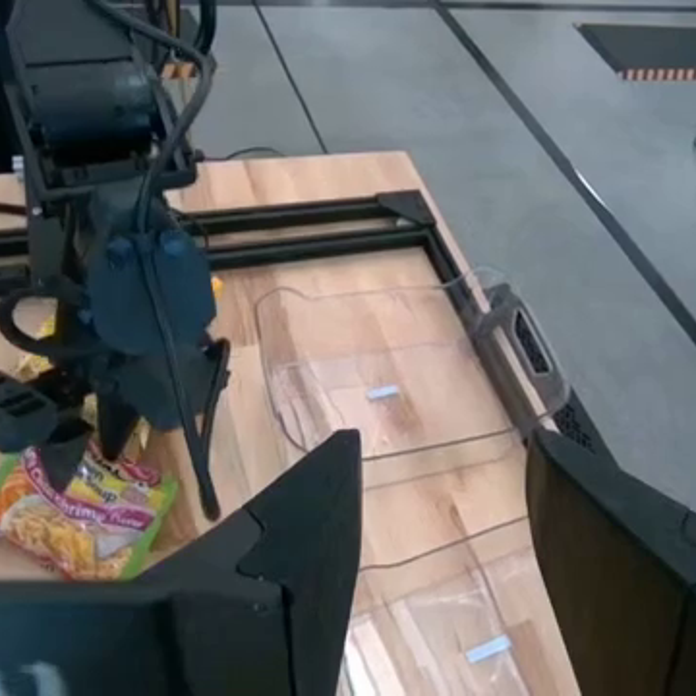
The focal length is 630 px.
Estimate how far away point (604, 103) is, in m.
2.632
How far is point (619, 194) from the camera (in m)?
2.281
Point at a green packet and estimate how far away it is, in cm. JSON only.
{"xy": [74, 507], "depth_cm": 47.3}
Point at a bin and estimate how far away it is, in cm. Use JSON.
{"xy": [381, 395], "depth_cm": 62.9}
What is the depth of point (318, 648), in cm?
7.1
